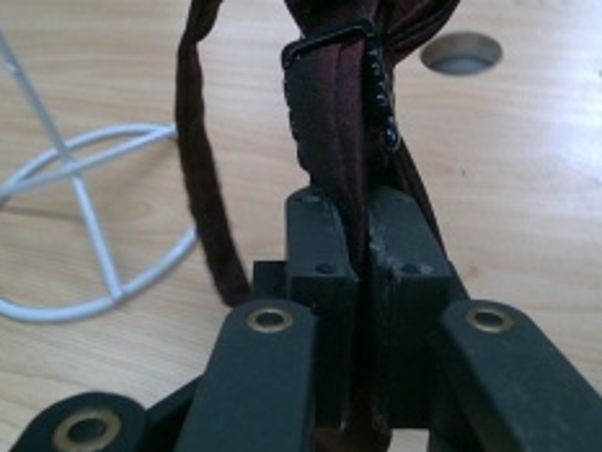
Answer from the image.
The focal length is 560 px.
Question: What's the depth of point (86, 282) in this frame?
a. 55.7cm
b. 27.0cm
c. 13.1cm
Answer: b. 27.0cm

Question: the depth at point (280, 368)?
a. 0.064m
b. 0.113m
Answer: a. 0.064m

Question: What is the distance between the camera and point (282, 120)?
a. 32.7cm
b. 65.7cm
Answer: a. 32.7cm

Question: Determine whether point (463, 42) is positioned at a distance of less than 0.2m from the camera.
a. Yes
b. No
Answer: b. No

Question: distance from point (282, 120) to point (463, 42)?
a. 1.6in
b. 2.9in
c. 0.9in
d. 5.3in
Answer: d. 5.3in

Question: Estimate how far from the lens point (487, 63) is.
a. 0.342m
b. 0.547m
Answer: a. 0.342m

